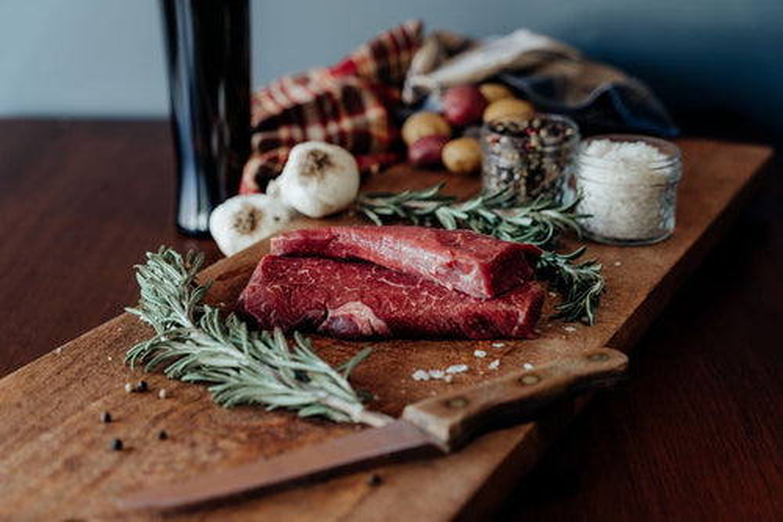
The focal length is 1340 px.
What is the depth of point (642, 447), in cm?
62.8
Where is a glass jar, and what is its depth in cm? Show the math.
Pixel: (627, 188)
Edge pixels: (620, 135), (633, 243)
Apparent span = √((633 − 620)² + (243 − 135)²) = 109 px
Physical span ≈ 6.2 cm
Distance = focal length × physical span ÷ apparent span = 1340 × 6.2 ÷ 109 = 76.2 cm
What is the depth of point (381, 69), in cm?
103.0
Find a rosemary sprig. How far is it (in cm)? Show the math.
Pixel: (235, 348)
Edge pixels: (141, 298), (379, 424)
Apparent span = √((379 − 141)² + (424 − 298)²) = 269 px
Physical span ≈ 12.5 cm
Distance = focal length × physical span ÷ apparent span = 1340 × 12.5 ÷ 269 = 62.3 cm
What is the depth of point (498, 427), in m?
0.584
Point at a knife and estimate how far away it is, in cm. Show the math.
Pixel: (403, 433)
Edge pixels: (121, 503), (624, 362)
Apparent span = √((624 − 121)² + (503 − 362)²) = 522 px
Physical span ≈ 22.1 cm
Distance = focal length × physical span ÷ apparent span = 1340 × 22.1 ÷ 522 = 56.7 cm
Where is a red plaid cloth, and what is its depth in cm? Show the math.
Pixel: (334, 107)
Edge pixels: (240, 185), (420, 41)
Apparent span = √((420 − 240)² + (185 − 41)²) = 231 px
Physical span ≈ 16.5 cm
Distance = focal length × physical span ÷ apparent span = 1340 × 16.5 ÷ 231 = 95.7 cm
